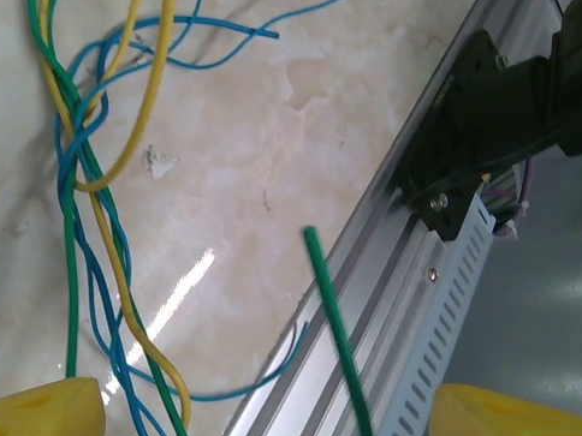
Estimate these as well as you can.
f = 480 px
Estimate the camera's range to the surface at x=402, y=429. In inches, please. Digits only.
Answer: 11.2
which one is more distant the surface at x=444, y=109 or the rail at x=416, y=336
Answer: surface at x=444, y=109
Depth of the surface at x=432, y=316 from the viewer, in inches? Digits only.
Answer: 12.7
Distance, the rail at x=416, y=336 to the surface at x=493, y=372, in inches? Digits only.
Answer: 4.1
